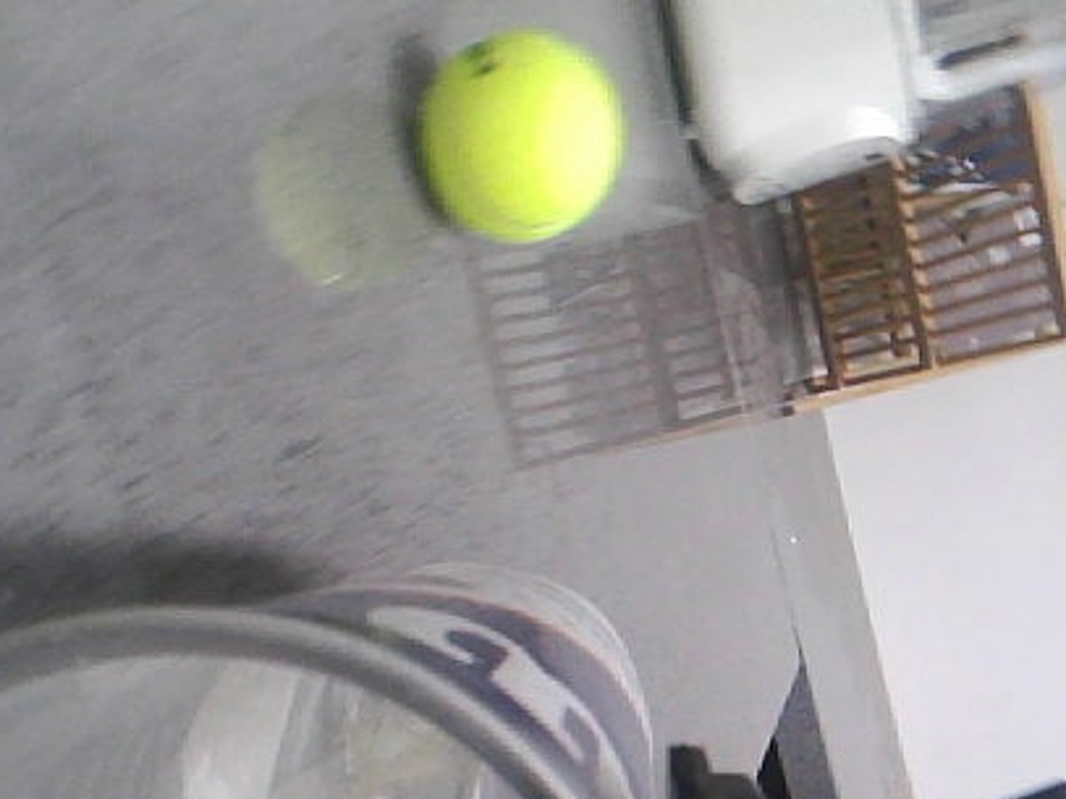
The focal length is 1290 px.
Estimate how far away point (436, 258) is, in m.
0.40
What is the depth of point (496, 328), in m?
0.45
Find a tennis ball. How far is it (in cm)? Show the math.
Position in the image: (522, 119)
Edge pixels: (420, 136), (622, 136)
Size in the image = 622 - 420 = 202 px
Physical size ≈ 6.3 cm
Distance = focal length × physical size / size in the image = 1290 × 6.3 / 202 = 40.2 cm
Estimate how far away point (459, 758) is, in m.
0.22
